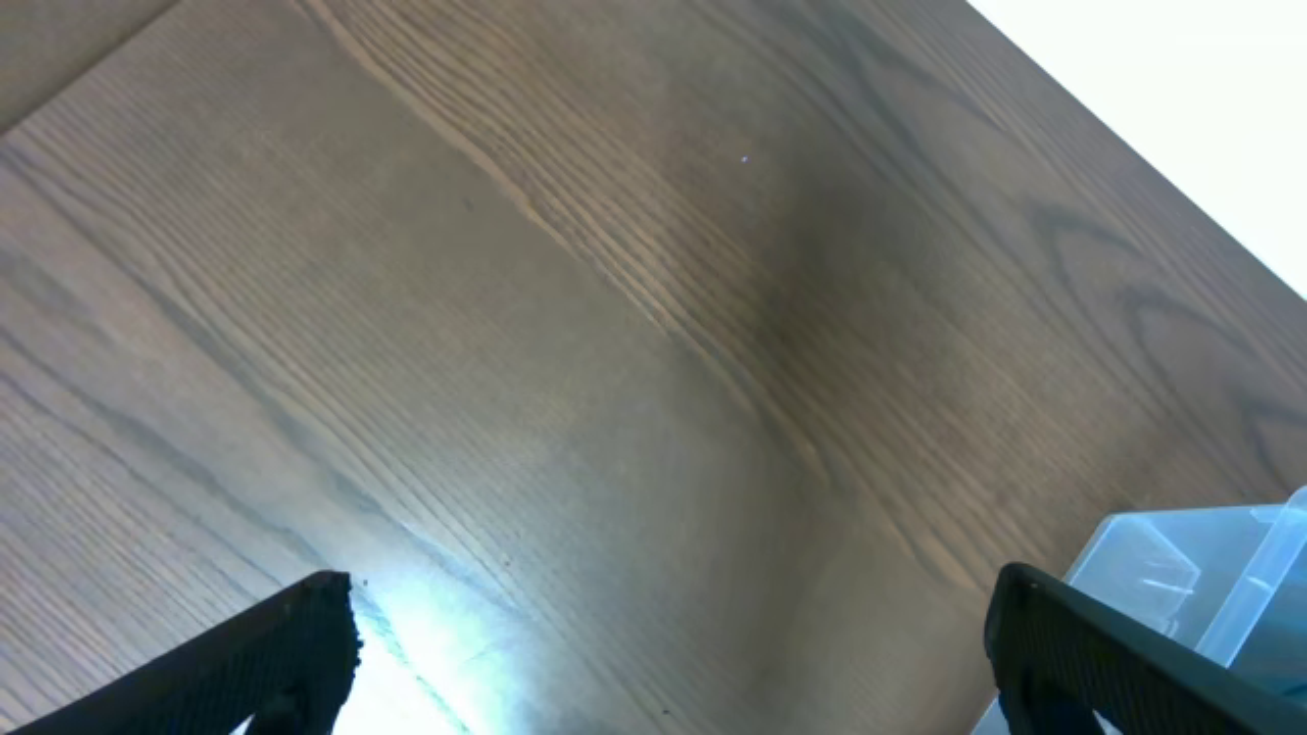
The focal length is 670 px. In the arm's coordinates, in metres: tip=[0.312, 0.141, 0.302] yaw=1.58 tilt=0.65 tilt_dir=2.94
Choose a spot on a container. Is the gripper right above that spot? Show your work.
Container: pixel (1199, 570)
Going straight down, the gripper lands at: (575, 515)
Gap right in the picture: about 0.339 m
Gap up in the picture: about -0.026 m
Picture right, in the arm's axes = (cos(yaw), sin(yaw)) = (cos(1.58), sin(1.58)) = (-0.009, 1.000)
Picture up, in the arm's axes = (-sin(yaw), cos(yaw)) = (-1.000, -0.009)
Move = gap right * picture right + gap up * picture up = 0.339 * (-0.009, 1.000) + (-0.026) * (-1.000, -0.009) = (0.023, 0.339) m
Goal = tip + move = (0.312, 0.141) + (0.023, 0.339) = (0.335, 0.480) m
Length of the move = sqrt(0.023^2 + 0.339^2) = 0.340 m
Lined up (within 0.02 m)? 0.340 >= 0.02, so no
